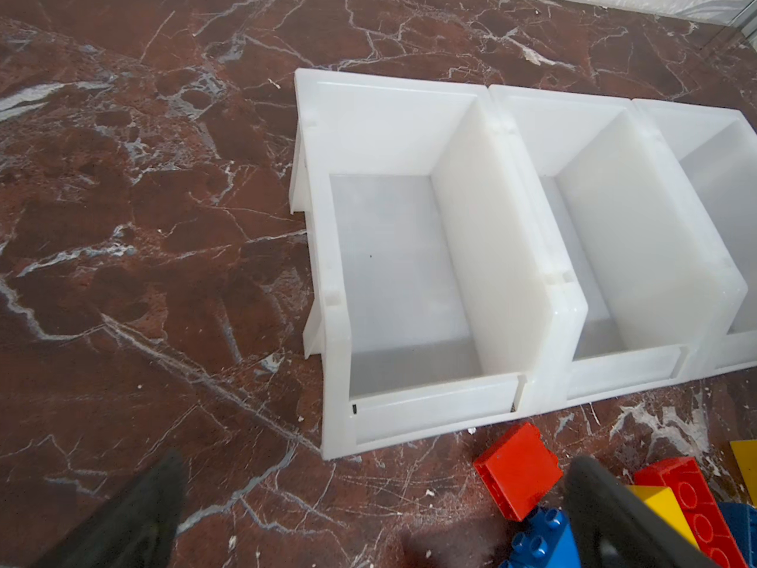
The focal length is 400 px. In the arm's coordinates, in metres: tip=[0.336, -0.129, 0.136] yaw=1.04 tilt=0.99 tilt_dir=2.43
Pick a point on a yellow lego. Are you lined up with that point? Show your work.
Yellow lego: at (665, 498)
Spot straight below the gripper: (304, 486)
Offset right in the picture: about 0.197 m
Offset up in the picture: about -0.008 m
Picture right, in the arm's axes = (cos(yaw), sin(yaw)) = (cos(1.04), sin(1.04)) = (0.506, 0.862)
Picture up, in the arm's axes = (-sin(yaw), cos(yaw)) = (-0.862, 0.506)
Move = offset right * picture right + offset up * picture up = 0.197 * (0.506, 0.862) + (-0.008) * (-0.862, 0.506) = (0.107, 0.166) m
Goal = tip + move = (0.336, -0.129) + (0.107, 0.166) = (0.443, 0.037) m
Length of the move = sqrt(0.107^2 + 0.166^2) = 0.197 m
Lined up (within 0.02 m)? 0.197 >= 0.02, so no
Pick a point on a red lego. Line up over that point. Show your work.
Red lego: at (517, 466)
Spot straight below the gripper: (304, 486)
Offset right in the picture: about 0.116 m
Offset up in the picture: about 0.008 m
Picture right, in the arm's axes = (cos(yaw), sin(yaw)) = (cos(1.04), sin(1.04)) = (0.506, 0.862)
Picture up, in the arm's axes = (-sin(yaw), cos(yaw)) = (-0.862, 0.506)
Move = offset right * picture right + offset up * picture up = 0.116 * (0.506, 0.862) + 0.008 * (-0.862, 0.506) = (0.052, 0.104) m
Goal = tip + move = (0.336, -0.129) + (0.052, 0.104) = (0.388, -0.025) m
Length of the move = sqrt(0.052^2 + 0.104^2) = 0.116 m
Lined up before moving (within 0.02 m)? 0.116 >= 0.02, so no
